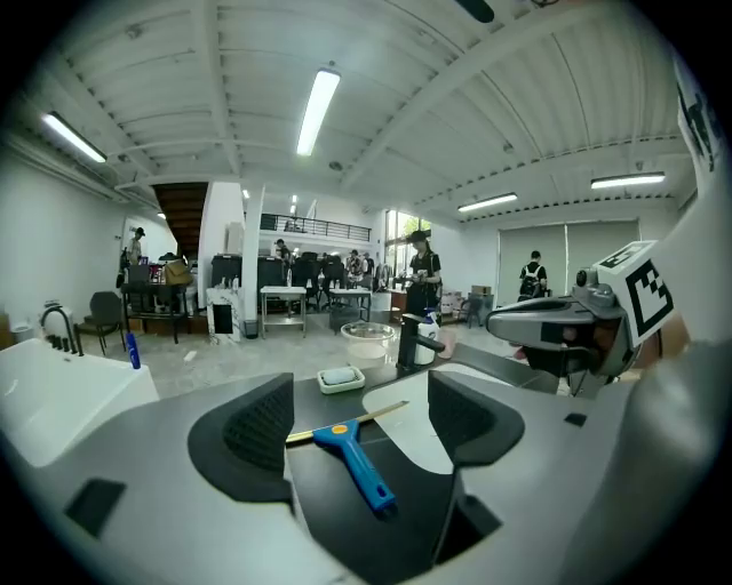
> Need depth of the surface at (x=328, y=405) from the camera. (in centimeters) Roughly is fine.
38 centimeters
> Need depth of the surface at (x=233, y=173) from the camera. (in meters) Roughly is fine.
2.32 meters
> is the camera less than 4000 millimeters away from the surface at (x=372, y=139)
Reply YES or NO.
YES
